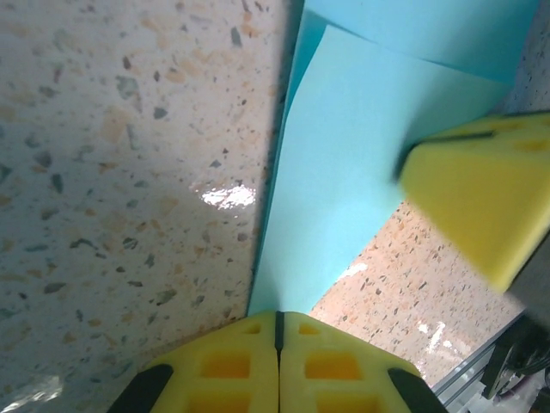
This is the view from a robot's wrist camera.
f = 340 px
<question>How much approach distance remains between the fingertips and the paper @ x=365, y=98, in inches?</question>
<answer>0.7</answer>
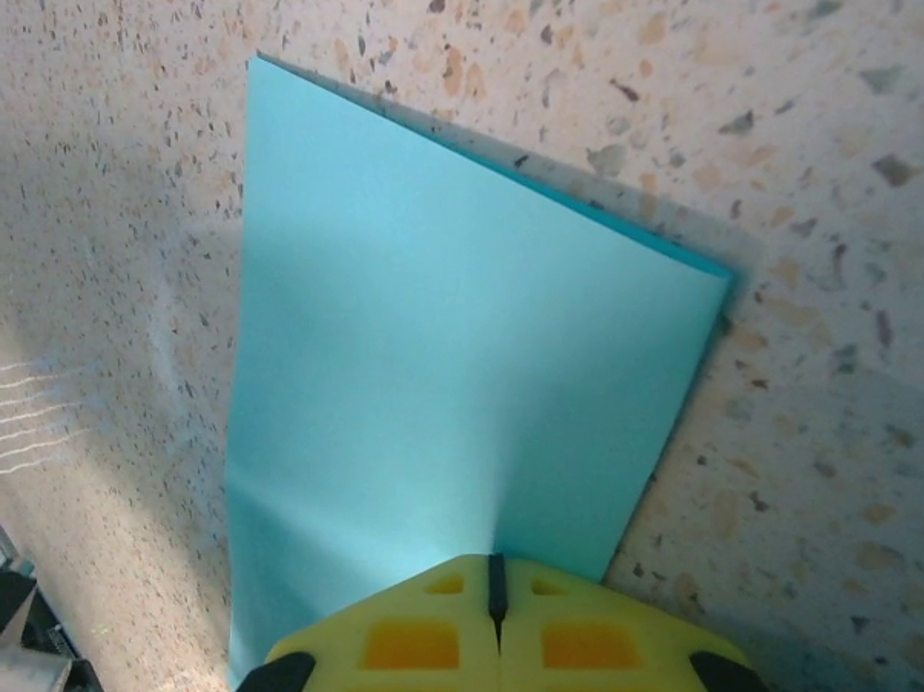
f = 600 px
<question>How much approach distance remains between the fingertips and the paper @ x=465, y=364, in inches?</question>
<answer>0.4</answer>
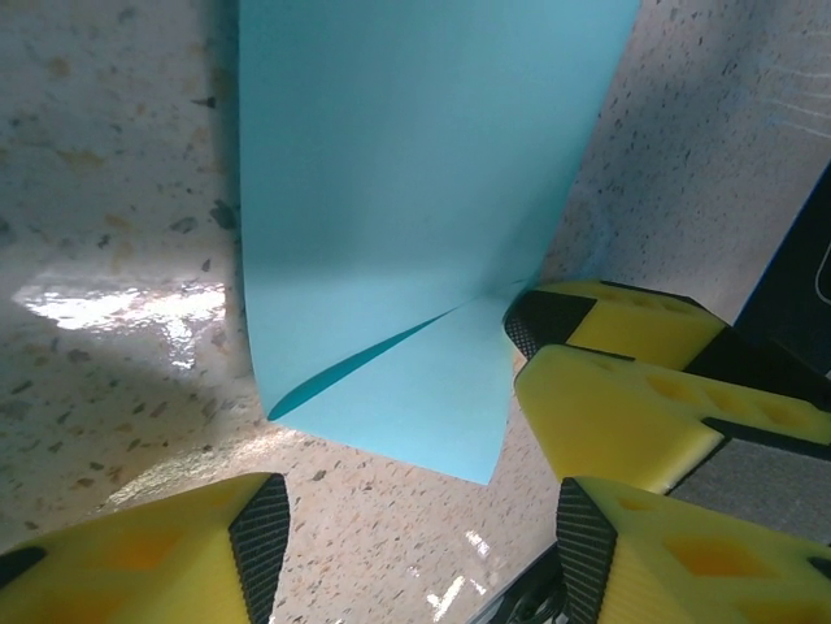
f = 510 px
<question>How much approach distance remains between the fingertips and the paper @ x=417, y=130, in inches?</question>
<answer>1.2</answer>
